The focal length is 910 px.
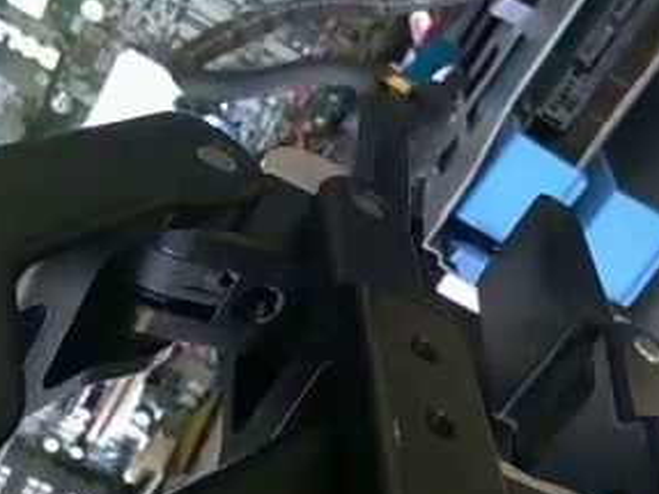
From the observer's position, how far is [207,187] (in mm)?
109

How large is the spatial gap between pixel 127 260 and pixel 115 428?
1.132 feet

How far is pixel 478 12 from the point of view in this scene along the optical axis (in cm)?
27.3

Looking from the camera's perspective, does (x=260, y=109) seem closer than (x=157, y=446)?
Yes

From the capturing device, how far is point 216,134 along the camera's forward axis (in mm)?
117

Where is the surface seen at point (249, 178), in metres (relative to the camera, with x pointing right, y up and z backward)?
(-0.010, 0.009, -0.114)

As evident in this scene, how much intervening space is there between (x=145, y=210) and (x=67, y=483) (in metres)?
0.385

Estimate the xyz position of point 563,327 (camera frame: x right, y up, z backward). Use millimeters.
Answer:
(33, -11, -126)

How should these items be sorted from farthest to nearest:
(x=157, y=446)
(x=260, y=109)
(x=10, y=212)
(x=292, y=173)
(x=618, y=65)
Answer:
(x=157, y=446) > (x=260, y=109) > (x=618, y=65) > (x=292, y=173) > (x=10, y=212)

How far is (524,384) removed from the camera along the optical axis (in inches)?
5.06

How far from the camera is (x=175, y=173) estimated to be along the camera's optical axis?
0.350 feet

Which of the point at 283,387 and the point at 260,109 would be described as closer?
the point at 283,387

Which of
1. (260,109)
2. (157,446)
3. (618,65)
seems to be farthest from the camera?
(157,446)

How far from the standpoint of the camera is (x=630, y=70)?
20.6 centimetres

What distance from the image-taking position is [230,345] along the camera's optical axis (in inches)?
4.55

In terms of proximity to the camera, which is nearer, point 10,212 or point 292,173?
point 10,212

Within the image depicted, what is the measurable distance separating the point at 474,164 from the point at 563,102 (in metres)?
0.026

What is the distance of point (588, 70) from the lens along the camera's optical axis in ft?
0.678

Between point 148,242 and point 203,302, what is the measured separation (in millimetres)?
12

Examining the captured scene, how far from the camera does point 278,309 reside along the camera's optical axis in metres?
0.114

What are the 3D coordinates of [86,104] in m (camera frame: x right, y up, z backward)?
(-0.095, 0.056, -0.368)

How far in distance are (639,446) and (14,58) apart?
0.321 meters
